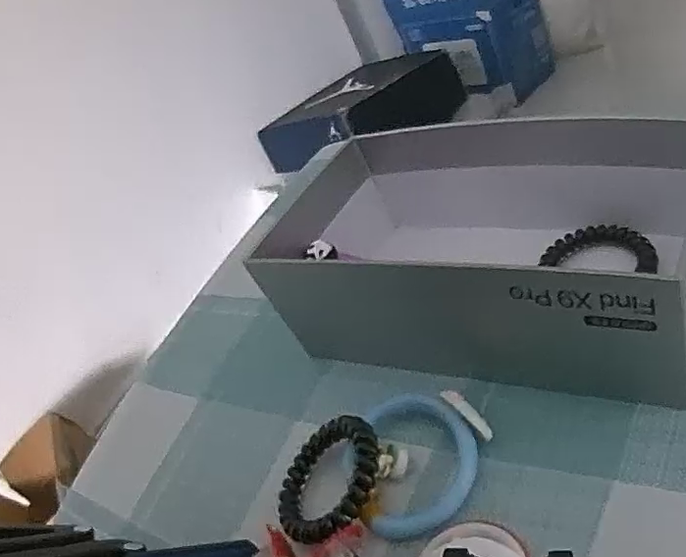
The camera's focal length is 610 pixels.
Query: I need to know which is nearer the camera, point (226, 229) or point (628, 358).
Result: Point (628, 358)
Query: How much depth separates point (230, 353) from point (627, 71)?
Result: 102.8 centimetres
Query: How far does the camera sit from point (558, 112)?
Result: 129.6 centimetres
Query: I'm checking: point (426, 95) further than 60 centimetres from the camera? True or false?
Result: True
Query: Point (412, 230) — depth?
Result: 33.0 centimetres
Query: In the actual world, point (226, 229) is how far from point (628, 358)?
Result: 107.6 centimetres
